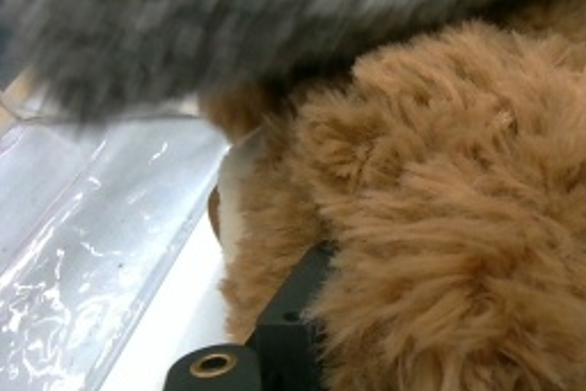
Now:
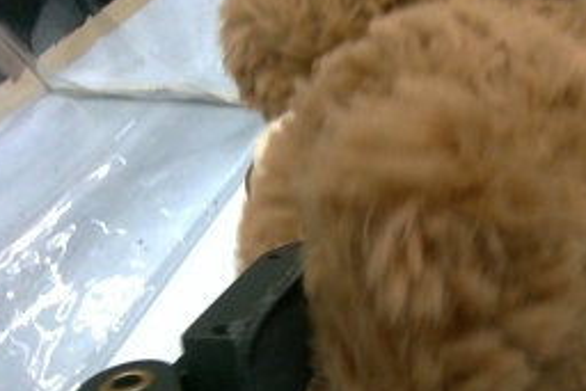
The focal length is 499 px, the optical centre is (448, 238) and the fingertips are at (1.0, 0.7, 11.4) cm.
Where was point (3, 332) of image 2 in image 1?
[2, 360]
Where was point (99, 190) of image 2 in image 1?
[78, 215]
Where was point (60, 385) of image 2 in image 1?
out of view
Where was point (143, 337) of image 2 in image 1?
[137, 348]
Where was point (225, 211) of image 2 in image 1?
[200, 224]
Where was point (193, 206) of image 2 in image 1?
[170, 223]
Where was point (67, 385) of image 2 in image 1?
out of view
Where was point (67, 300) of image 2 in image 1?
[61, 322]
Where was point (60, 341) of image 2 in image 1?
[58, 362]
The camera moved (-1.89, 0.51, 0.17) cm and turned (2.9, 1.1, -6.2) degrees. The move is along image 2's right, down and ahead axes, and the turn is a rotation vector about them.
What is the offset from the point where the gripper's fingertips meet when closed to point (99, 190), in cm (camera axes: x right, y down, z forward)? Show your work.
Same point in image 1: (78, 215)
Lens distortion: small
With the camera's turn undone = (78, 215) rotated by (-2.9, -1.1, 6.2) degrees = (67, 199)
Parallax in x = 67 - 99 = -32 px
Pixels from centre = 67 - 448 = -381 px
Depth = (focal length * move right - pixels from centre * move ahead) / parallax = (499 * (-1.89) - (-381) * 0.17) / (-32) = (-943.11 - (-64.77)) / (-32) = -878.34 / (-32) = 27.4 cm
Right of the camera ≈ -19.4 cm
Down from the camera ≈ -2.6 cm
Offset = (right, down, depth) - fingertips = (-19.4, -2.6, 27.4) - (1.0, 0.7, 11.4) = (-20.4, -3.3, 16.0) cm
Between the fingers? no
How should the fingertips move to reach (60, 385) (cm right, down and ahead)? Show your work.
Same point in image 1: out of view, so can't triangulate
Depth ≈ 20.2 cm
Right of the camera ≈ -15.9 cm
Down from the camera ≈ 6.0 cm
Offset = (right, down, depth) - fingertips = (-15.9, 6.0, 20.2) - (1.0, 0.7, 11.4) = (-16.9, 5.3, 8.8) cm
Between the fingers? no
